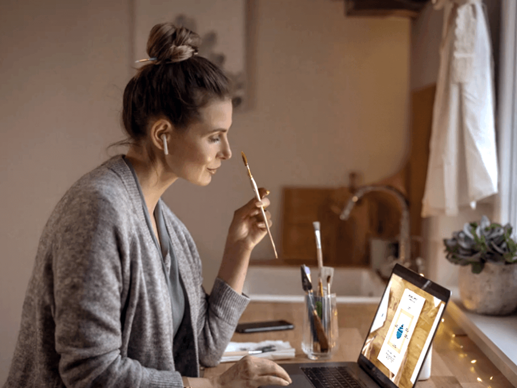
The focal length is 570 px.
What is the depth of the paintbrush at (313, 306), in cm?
126.9
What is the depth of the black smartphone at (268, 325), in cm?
151.9
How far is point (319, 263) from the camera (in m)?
1.342
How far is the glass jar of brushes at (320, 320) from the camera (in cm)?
127.4
